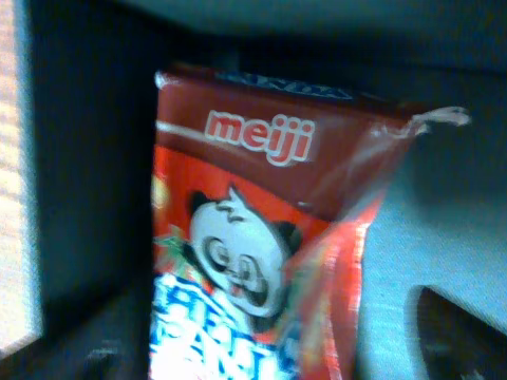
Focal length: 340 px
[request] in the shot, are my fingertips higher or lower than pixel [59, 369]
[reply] higher
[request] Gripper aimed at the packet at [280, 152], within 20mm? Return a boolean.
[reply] false
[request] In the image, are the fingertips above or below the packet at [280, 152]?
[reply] below
